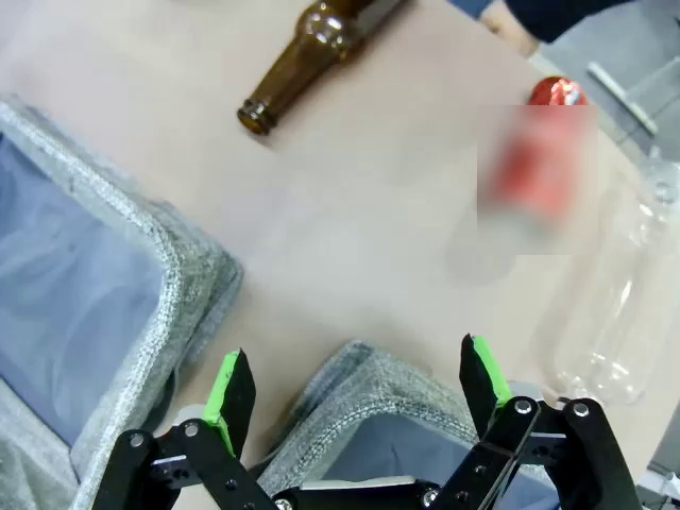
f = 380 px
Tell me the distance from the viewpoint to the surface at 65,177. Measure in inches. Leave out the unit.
8.5

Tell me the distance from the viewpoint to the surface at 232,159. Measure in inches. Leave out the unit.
9.9

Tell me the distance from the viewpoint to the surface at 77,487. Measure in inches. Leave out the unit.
7.5

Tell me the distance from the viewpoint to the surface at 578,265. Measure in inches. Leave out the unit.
10.9

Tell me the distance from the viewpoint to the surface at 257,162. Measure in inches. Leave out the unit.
10.0

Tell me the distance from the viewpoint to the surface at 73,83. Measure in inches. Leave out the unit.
9.5

